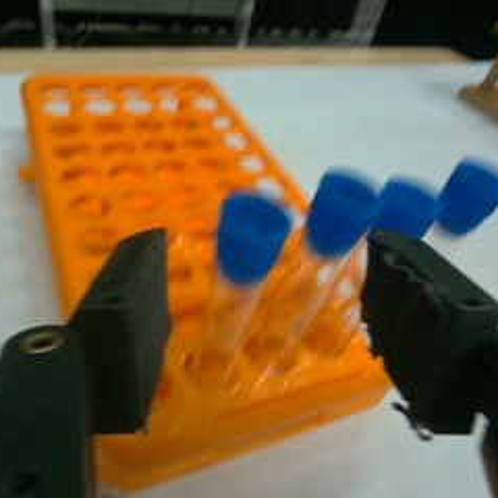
From where the picture was taken, the test tube at column 343, row 202 is about 11 cm away.
